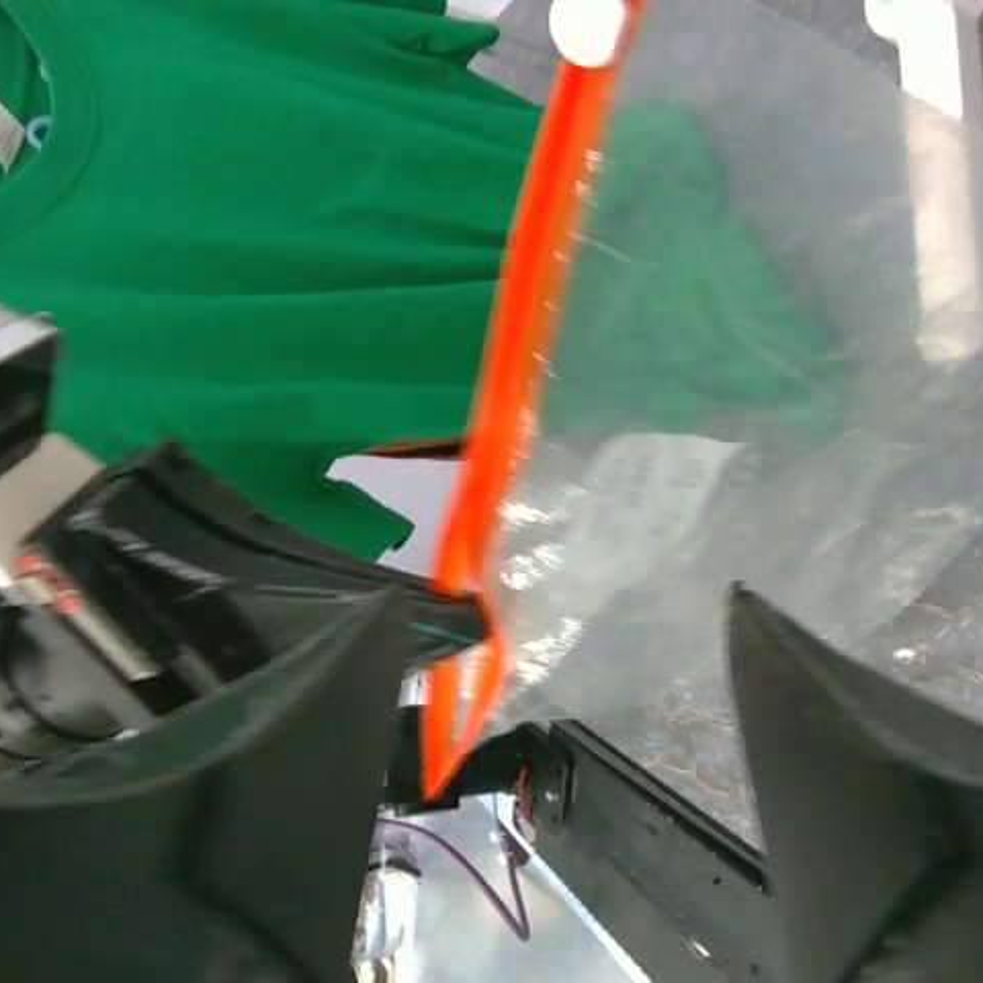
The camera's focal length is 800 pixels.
How big is the gap between the gripper tips and the green shirt at x=234, y=226? Round it.
=> Approx. 17 inches.
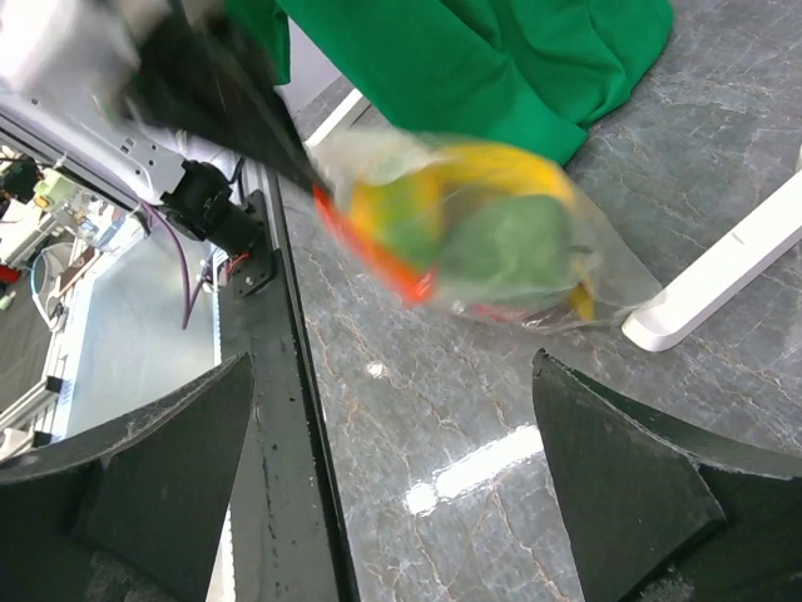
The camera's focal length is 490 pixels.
How big is the gap between the gripper tips and the blurred bag at x=489, y=240? Round it.
=> Approx. 7 inches.
